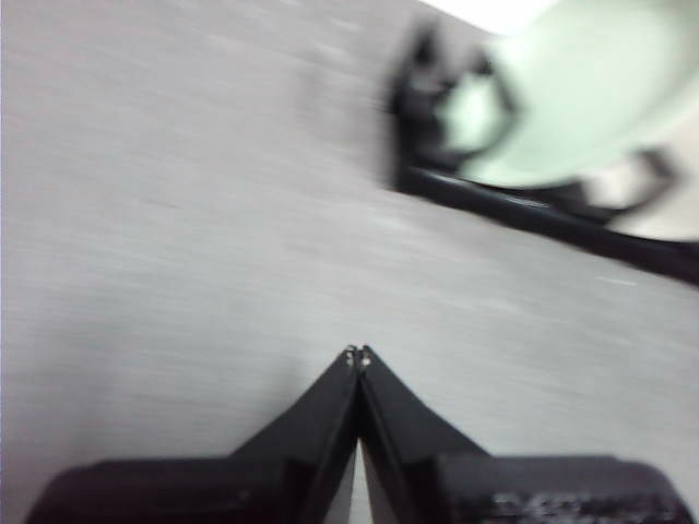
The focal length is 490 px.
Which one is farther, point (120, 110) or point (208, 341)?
point (120, 110)

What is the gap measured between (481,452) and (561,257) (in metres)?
0.323

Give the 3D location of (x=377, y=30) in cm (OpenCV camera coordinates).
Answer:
(2.1, -24.5, 52.4)

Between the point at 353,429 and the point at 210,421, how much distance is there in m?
0.093

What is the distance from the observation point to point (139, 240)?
8.79 inches

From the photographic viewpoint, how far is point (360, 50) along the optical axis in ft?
1.539

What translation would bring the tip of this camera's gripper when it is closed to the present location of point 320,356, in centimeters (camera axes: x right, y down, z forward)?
(-1.8, 1.3, 10.0)

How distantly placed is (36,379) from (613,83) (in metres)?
0.342

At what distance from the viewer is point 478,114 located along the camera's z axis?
0.361m

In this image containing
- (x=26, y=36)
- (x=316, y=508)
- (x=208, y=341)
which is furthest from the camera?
(x=26, y=36)

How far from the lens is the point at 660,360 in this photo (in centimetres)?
33.1

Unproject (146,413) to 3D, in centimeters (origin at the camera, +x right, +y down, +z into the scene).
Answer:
(-7.5, 5.3, 17.6)

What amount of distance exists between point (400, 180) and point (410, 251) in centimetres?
6.0

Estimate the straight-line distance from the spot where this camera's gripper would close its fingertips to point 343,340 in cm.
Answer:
11.1

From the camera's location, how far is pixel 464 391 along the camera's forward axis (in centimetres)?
24.5

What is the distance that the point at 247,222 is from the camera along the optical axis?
0.849ft

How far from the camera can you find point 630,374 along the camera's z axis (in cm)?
30.6

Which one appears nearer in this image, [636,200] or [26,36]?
[26,36]

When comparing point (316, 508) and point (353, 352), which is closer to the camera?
point (316, 508)

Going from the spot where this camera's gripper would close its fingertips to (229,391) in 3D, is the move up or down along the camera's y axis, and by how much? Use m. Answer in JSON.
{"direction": "down", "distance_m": 0.021}

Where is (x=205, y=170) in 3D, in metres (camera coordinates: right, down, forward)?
(-0.083, -0.050, 0.272)

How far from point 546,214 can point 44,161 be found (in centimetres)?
31.5

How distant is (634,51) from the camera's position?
311 mm

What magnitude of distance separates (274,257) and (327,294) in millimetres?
33

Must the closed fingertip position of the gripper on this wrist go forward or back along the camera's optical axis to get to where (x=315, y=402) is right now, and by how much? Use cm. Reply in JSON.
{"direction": "back", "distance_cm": 2.5}

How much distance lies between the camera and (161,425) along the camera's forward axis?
0.577ft

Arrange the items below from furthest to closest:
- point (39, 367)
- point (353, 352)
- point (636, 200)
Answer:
point (636, 200)
point (39, 367)
point (353, 352)
